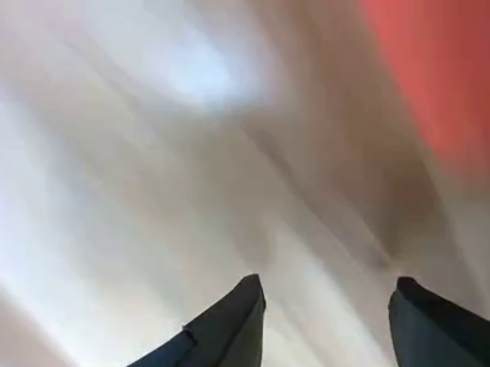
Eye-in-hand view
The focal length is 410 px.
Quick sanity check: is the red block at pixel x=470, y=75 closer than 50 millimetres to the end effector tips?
no
